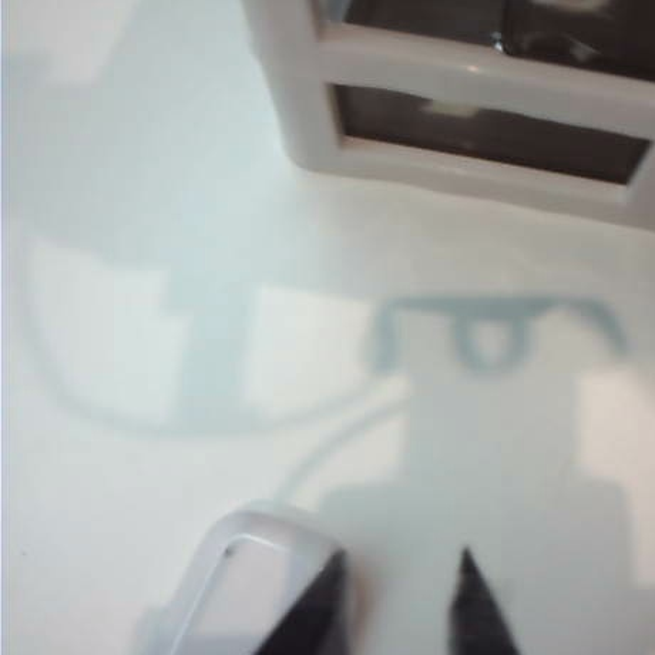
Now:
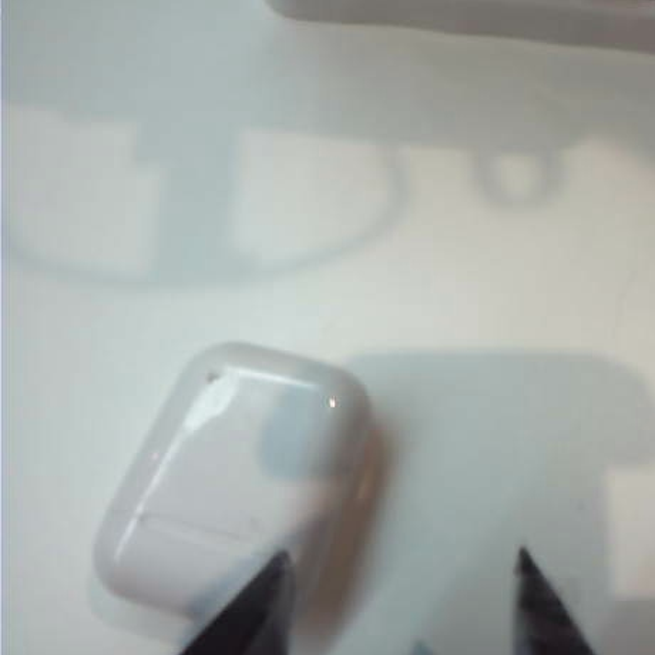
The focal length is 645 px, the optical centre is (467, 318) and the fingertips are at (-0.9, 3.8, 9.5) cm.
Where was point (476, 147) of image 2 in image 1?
[457, 309]
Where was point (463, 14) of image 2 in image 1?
[458, 184]
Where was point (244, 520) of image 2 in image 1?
out of view
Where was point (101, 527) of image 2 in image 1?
out of view
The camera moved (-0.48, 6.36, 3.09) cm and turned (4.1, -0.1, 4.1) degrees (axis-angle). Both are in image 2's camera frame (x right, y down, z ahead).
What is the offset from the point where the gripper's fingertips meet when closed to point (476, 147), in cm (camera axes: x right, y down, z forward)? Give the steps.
Match in image 1: (457, 309)
Lens distortion: small
With the camera's turn undone = (457, 309) rotated by (-4.1, 0.1, -4.1) degrees = (459, 356)
Shift in y = 356 − 147 = 209 px
Pixels from centre = 356 − 318 = 38 px
Depth = (focal length × move down − pixels from centre × move ahead) / shift = (645 × 6.36 − 38 × 3.09) / 209 = (4102.2 − 117.42) / 209 = 3984.78 / 209 = 19.1 cm
Right of the camera = (x − centre x) × depth / focal length = (476 − 467) × 19.1 / 645 = 0.3 cm
Down from the camera = (y − centre y) × depth / focal length = (147 − 318) × 19.1 / 645 = -5.1 cm
From the fingertips = (right, down, depth) − fingertips = (0.3, -5.1, 19.1) − (-0.9, 3.8, 9.5) = (1.2, -8.9, 9.6) cm
Between the fingers? no
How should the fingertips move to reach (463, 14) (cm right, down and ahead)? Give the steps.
Match in image 1: (458, 184)
Lens distortion: small
With the camera's turn undone = (458, 184) rotated by (-4.1, 0.1, -4.1) degrees = (451, 232)
Shift in y = 232 − 14 = 218 px
Pixels from centre = 232 − 318 = -86 px
Depth = (focal length × move down − pixels from centre × move ahead) / shift = (645 × 6.36 − (-86) × 3.09) / 218 = (4102.2 − (-265.74)) / 218 = 4367.94 / 218 = 20.0 cm
Right of the camera = (x − centre x) × depth / focal length = (463 − 467) × 20.0 / 645 = -0.1 cm
Down from the camera = (y − centre y) × depth / focal length = (14 − 318) × 20.0 / 645 = -9.4 cm
From the fingertips = (right, down, depth) − fingertips = (-0.1, -9.4, 20.0) − (-0.9, 3.8, 9.5) = (0.8, -13.2, 10.5) cm
Between the fingers? no
